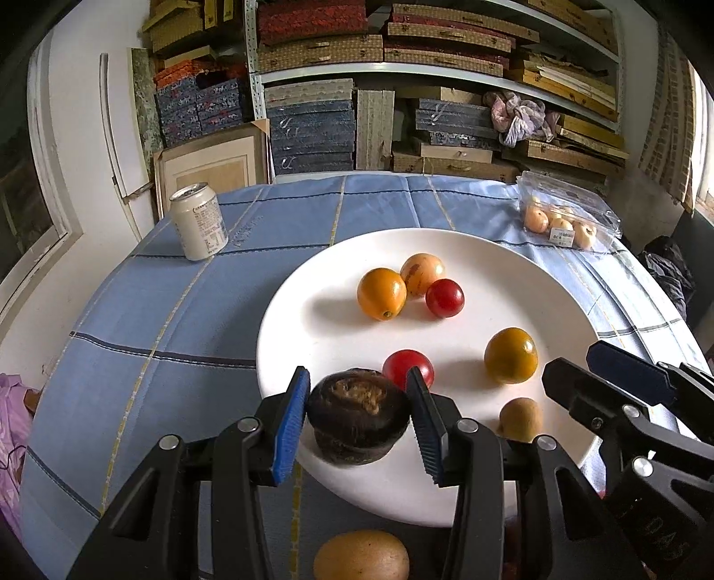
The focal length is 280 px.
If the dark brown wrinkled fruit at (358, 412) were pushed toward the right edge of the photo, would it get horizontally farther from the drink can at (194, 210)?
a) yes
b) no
a

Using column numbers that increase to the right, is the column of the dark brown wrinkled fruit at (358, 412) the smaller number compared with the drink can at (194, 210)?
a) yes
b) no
b

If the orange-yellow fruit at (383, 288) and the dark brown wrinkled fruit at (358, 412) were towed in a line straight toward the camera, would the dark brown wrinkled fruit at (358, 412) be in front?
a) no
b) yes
b

